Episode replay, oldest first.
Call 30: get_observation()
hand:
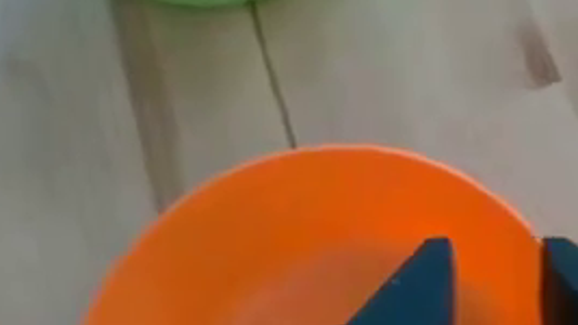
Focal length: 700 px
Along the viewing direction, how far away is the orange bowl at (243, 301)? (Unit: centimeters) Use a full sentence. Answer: The estimated depth of the orange bowl at (243, 301) from the camera is 19.4 centimeters.
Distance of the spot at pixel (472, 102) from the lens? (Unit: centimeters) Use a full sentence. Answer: Measured from the camera, the spot at pixel (472, 102) is 21.3 centimeters away.
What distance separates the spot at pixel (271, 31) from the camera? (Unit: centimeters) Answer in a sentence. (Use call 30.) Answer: The distance from the camera to the spot at pixel (271, 31) comes out to 23.6 centimeters.
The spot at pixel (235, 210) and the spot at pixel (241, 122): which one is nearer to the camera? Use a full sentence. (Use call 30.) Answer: Of the spot at pixel (235, 210) and the spot at pixel (241, 122), the camera is closer to the spot at pixel (235, 210).
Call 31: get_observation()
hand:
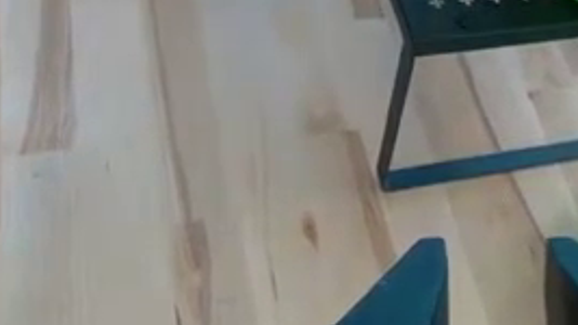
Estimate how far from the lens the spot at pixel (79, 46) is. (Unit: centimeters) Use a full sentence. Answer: The spot at pixel (79, 46) appears at a camera distance of 51.7 centimeters.
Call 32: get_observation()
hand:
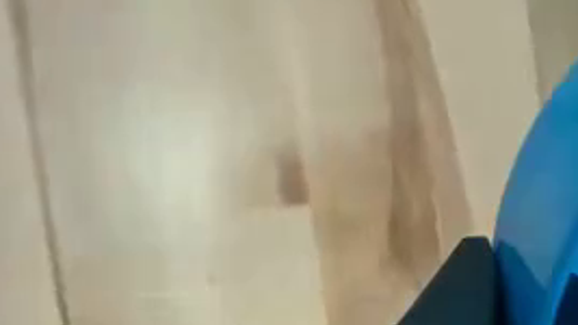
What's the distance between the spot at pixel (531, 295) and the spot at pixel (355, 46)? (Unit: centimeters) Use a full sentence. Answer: The segment joining the spot at pixel (531, 295) and the spot at pixel (355, 46) has a length of 18.6 centimeters.
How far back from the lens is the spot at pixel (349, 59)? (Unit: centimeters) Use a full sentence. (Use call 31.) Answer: The picture puts the spot at pixel (349, 59) at a depth of 51.7 centimeters.
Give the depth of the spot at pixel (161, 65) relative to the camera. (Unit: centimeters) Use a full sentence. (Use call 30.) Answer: Relative to the camera, the spot at pixel (161, 65) sits at a depth of 24.0 centimeters.
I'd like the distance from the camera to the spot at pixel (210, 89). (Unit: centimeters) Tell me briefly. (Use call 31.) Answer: The depth of the spot at pixel (210, 89) is 50.1 centimeters.
